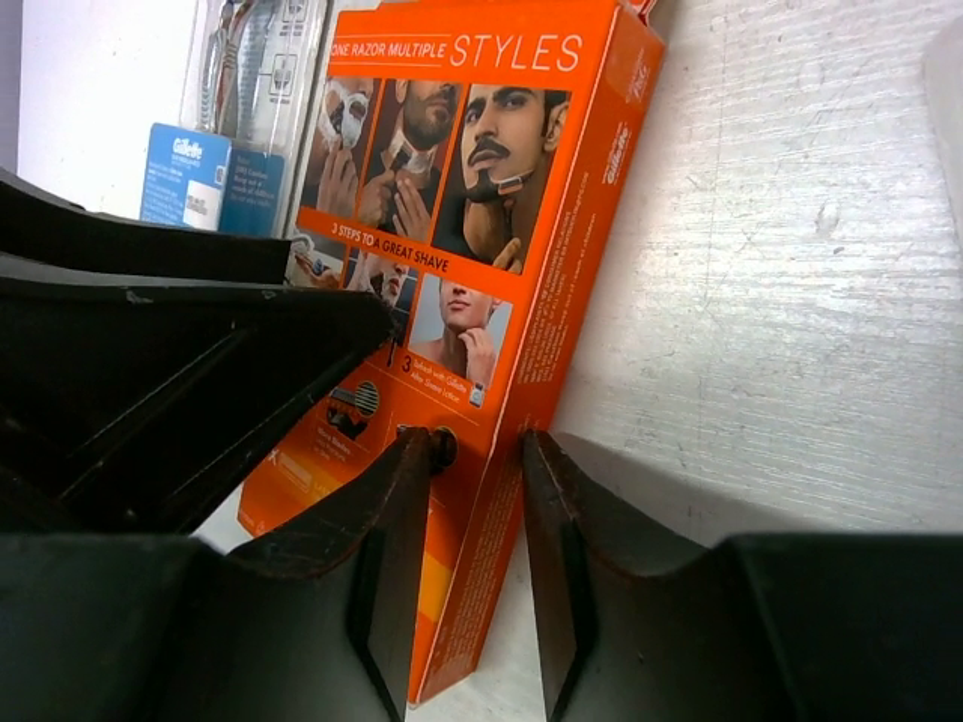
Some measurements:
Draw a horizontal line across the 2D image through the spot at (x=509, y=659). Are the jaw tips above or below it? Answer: above
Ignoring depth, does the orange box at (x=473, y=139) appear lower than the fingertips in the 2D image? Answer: no
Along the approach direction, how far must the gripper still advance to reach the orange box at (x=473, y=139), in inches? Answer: 2.0 inches
